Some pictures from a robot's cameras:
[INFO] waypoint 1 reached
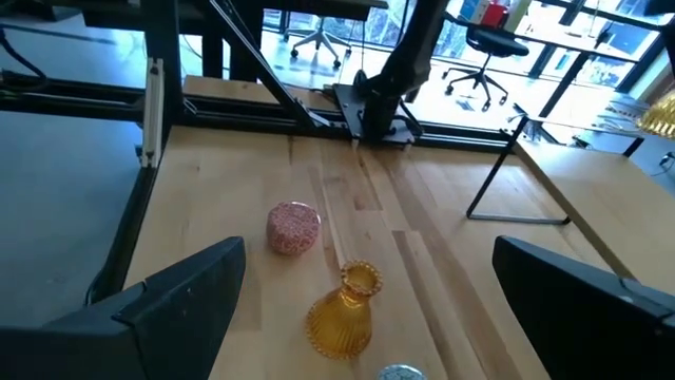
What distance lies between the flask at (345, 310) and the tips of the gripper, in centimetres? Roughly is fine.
24
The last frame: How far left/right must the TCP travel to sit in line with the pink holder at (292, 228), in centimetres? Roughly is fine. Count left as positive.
7
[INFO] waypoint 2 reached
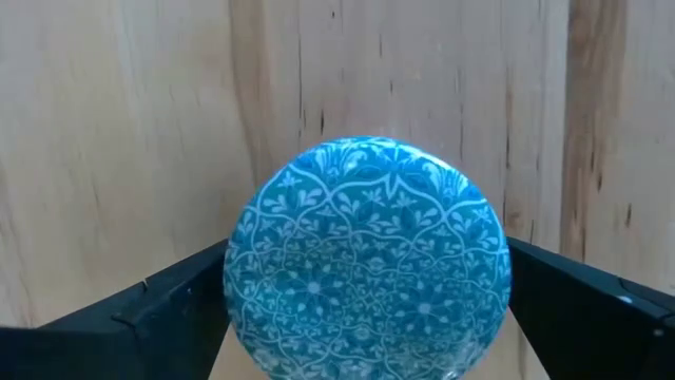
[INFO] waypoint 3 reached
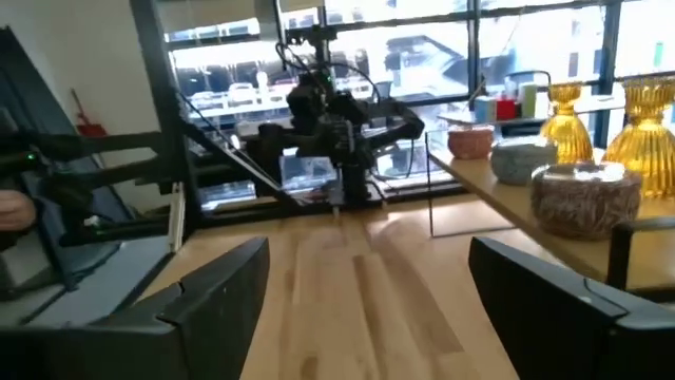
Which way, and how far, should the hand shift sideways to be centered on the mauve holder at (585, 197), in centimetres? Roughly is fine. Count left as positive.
-14
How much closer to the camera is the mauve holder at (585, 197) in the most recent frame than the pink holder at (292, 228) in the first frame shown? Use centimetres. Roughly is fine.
19
